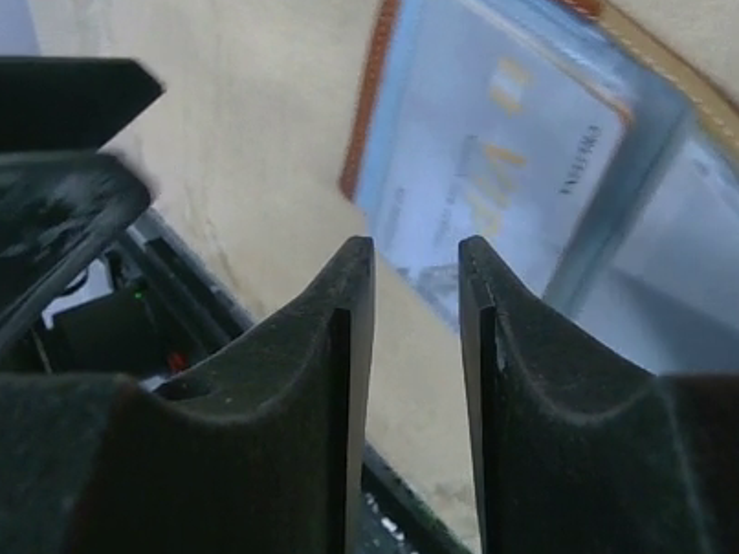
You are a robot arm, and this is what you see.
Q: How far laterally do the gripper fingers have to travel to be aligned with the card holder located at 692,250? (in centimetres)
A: right 5.0 centimetres
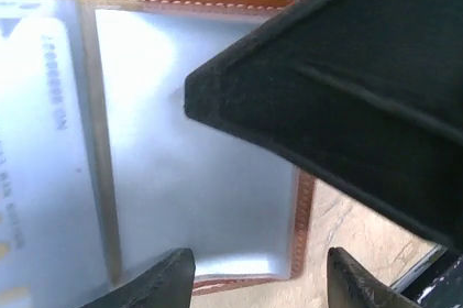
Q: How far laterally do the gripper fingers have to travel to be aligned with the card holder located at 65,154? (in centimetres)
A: left 5.2 centimetres
